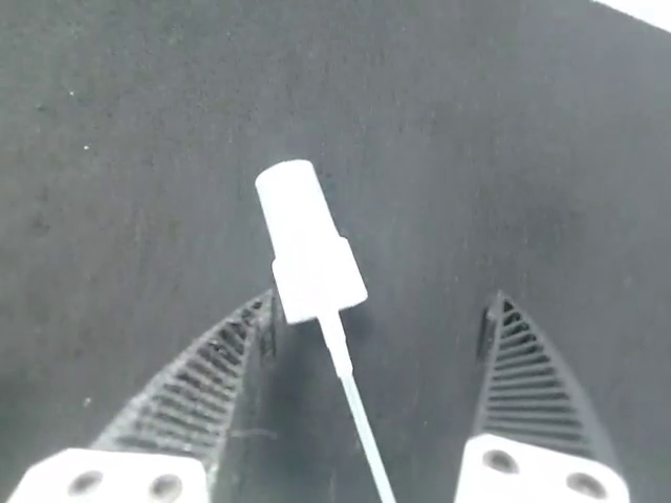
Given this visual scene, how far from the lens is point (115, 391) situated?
14.1 centimetres

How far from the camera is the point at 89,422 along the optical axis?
138 millimetres

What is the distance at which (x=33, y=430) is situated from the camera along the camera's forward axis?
0.134 m

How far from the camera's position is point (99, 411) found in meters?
0.139
